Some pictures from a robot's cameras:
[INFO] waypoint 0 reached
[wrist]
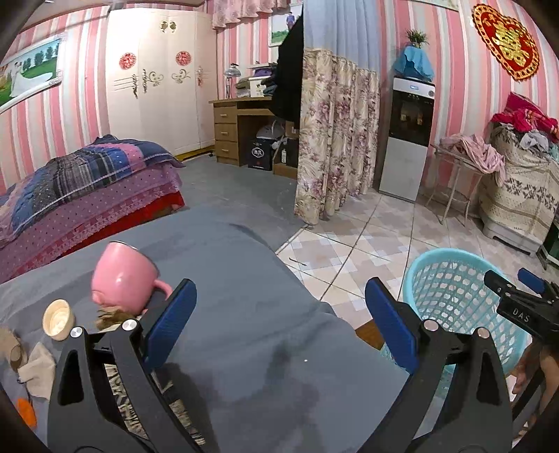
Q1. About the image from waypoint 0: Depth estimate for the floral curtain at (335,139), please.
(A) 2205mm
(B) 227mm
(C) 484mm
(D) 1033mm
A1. D

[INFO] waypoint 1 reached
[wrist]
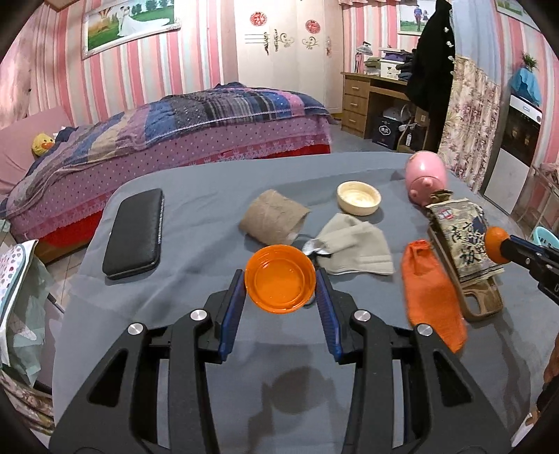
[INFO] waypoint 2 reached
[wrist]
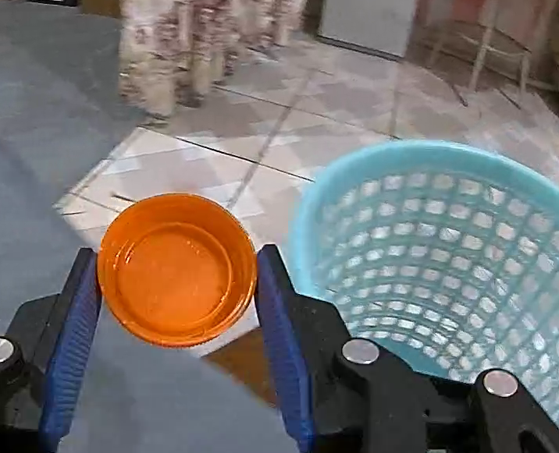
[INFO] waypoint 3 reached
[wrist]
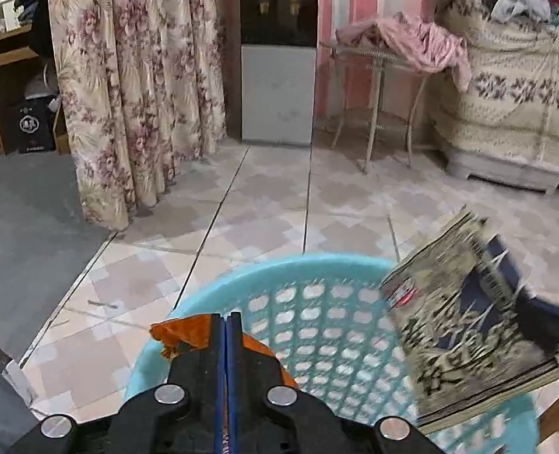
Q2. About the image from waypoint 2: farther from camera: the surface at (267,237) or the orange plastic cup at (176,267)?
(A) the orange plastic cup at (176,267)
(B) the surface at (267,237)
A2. B

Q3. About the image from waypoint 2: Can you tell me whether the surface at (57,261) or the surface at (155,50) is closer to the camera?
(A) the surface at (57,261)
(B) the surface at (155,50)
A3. A

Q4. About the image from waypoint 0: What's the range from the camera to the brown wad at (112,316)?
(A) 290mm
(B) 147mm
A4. B

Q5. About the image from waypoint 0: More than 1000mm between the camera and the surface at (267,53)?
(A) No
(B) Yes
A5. B

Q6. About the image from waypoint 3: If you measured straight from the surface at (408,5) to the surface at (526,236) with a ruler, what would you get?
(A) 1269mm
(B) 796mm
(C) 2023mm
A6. A

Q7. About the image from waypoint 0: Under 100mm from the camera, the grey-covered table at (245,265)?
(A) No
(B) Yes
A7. A

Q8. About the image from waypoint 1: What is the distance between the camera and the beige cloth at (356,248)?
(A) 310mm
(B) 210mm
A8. B

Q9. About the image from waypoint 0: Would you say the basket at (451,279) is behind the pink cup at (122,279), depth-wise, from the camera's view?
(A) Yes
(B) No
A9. A

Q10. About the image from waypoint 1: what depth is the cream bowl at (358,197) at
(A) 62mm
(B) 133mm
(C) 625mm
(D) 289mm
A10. D

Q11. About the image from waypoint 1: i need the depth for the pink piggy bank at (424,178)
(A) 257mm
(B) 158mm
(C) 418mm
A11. A

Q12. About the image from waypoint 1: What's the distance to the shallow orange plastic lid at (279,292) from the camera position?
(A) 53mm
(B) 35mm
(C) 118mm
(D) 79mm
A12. C

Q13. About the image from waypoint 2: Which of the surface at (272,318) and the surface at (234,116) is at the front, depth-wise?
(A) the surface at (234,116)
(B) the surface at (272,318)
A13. B

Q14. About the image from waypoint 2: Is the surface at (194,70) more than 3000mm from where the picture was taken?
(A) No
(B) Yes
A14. A

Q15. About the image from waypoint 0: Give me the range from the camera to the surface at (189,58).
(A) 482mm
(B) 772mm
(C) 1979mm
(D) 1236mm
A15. C

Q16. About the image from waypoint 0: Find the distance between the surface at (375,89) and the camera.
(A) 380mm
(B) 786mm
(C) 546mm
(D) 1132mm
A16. D

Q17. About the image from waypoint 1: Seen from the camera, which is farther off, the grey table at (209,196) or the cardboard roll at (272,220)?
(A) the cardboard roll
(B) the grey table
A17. B

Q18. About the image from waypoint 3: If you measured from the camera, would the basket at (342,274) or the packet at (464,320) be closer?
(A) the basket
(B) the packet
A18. B

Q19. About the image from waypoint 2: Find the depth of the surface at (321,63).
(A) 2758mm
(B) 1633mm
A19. B

